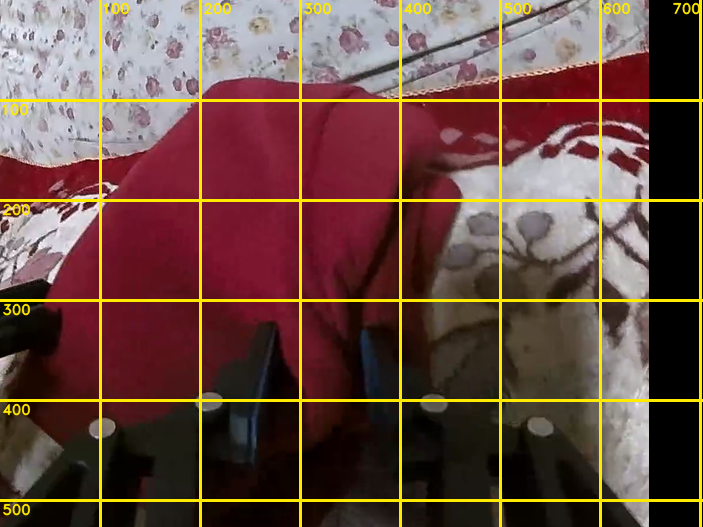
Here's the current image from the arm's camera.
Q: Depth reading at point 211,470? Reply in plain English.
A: By my estimate, point 211,470 is 6.5 centimeters from the camera.
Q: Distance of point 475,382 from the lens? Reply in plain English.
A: In camera coordinates, point 475,382 has a depth of 13.1 centimeters.
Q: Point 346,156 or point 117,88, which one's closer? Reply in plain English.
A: Of point 117,88 and point 346,156, the camera is closer to point 346,156.
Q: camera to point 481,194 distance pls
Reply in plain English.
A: The depth of point 481,194 is 20.9 centimeters.
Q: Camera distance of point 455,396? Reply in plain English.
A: The camera sees point 455,396 at a depth of 13.0 centimeters.
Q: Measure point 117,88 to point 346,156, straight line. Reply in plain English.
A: The distance separating point 117,88 and point 346,156 is roughly 43.6 centimeters.
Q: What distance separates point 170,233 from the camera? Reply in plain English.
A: Relative to the camera, point 170,233 sits at a depth of 13.6 centimeters.
